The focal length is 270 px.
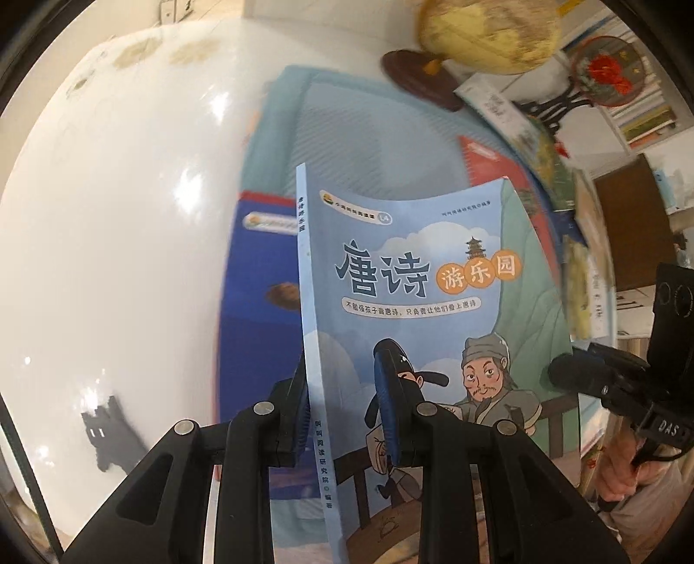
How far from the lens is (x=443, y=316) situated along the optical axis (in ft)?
0.428

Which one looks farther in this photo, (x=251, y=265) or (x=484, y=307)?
(x=251, y=265)

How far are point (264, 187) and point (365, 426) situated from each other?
0.182 metres

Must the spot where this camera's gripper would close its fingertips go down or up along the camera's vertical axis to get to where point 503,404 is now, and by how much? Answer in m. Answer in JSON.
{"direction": "down", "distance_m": 0.029}

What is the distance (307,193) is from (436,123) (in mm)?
239

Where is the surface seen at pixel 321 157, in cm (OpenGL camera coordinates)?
(-1.9, 11.5, -21.4)

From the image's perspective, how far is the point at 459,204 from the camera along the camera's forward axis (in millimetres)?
147

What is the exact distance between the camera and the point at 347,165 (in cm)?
21.9

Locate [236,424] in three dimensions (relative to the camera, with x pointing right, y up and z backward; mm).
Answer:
(-30, -38, -64)

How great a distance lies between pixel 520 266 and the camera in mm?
135

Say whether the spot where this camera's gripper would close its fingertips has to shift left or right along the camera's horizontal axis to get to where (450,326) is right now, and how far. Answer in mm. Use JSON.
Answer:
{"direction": "right", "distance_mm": 55}

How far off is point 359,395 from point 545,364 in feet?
0.381

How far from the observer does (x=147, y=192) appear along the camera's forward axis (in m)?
0.171

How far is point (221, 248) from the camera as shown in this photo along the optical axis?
18.2 cm

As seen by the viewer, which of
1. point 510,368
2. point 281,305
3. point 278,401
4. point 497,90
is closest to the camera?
point 278,401

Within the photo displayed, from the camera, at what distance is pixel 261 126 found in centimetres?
20.4

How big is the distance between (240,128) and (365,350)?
0.724 feet

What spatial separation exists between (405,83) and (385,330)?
32.2 centimetres

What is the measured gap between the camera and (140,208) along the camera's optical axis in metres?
0.167

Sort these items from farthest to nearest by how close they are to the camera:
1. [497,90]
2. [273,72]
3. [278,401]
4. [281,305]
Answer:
[497,90]
[273,72]
[281,305]
[278,401]

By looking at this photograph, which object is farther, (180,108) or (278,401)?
(180,108)

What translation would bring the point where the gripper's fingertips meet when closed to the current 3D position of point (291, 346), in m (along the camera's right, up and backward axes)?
(-0.035, -0.004, -0.044)

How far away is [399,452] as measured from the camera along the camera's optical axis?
62 millimetres

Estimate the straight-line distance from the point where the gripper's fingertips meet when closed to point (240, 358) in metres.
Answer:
0.077

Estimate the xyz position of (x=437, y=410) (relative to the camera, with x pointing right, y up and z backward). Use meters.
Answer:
(0.028, -0.036, -0.071)

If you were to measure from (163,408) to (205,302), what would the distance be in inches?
3.52

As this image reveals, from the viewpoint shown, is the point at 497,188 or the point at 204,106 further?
the point at 204,106
